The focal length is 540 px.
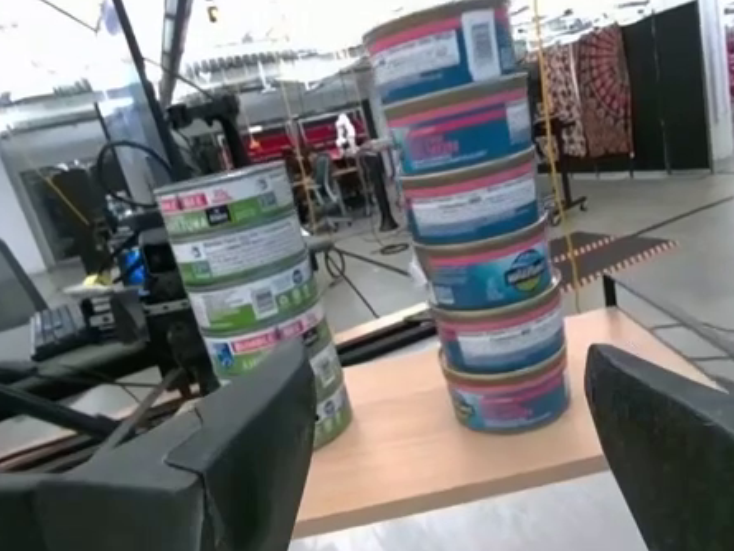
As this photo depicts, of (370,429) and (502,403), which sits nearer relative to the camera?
(502,403)

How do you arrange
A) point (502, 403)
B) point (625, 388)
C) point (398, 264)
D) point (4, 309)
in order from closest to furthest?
1. point (625, 388)
2. point (502, 403)
3. point (4, 309)
4. point (398, 264)

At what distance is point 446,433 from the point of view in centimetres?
34.8

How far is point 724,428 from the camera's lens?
0.214 feet

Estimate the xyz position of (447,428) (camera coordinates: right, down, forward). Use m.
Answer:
(0.054, 0.101, 0.352)

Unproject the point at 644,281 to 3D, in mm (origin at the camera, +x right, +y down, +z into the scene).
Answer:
(1603, 34, 2963)

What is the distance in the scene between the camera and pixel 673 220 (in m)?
3.854

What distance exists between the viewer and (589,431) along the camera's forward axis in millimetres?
309

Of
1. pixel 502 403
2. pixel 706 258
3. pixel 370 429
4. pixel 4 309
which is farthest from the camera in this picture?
pixel 706 258

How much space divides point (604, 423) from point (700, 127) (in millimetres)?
5757

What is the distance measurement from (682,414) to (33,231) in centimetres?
556.2

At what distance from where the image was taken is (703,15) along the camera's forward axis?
14.987ft

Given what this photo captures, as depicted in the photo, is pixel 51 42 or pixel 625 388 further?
pixel 51 42

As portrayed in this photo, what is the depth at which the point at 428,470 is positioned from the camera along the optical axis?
31.7 cm

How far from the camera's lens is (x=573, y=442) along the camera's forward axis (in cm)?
30.3

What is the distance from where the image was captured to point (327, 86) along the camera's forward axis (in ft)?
17.339

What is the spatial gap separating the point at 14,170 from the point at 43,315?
411.0cm

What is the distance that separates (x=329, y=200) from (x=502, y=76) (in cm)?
511.9

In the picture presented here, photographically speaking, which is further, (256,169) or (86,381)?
(86,381)

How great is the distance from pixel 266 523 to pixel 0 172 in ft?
18.228

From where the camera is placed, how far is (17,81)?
474.6cm

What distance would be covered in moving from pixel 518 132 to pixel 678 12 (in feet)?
18.077

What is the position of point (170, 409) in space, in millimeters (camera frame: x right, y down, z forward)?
(-289, 199, 814)
